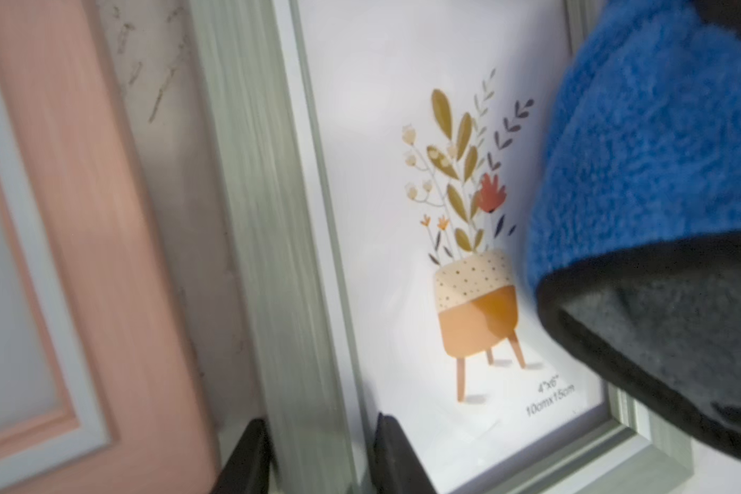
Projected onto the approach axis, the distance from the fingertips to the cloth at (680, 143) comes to 0.015 m.
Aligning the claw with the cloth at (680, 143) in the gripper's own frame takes 0.076 m right and 0.070 m up.
